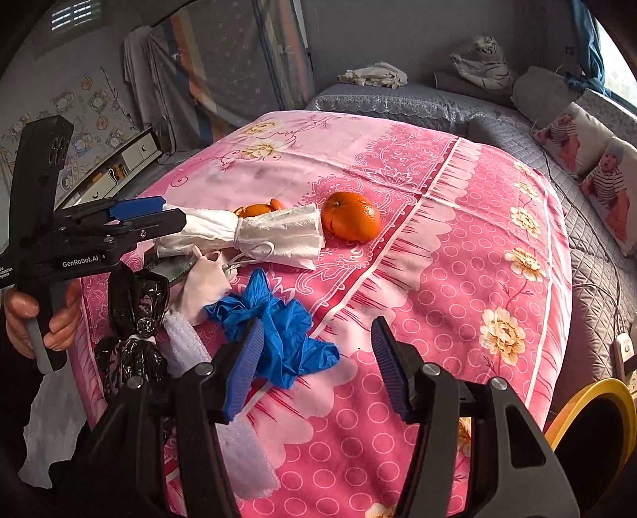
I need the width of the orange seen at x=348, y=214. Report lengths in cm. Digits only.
6.3
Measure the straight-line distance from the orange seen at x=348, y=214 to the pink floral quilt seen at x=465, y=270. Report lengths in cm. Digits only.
12.5
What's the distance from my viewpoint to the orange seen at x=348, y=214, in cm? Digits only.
23.4
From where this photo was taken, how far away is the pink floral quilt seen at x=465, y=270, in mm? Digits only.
198
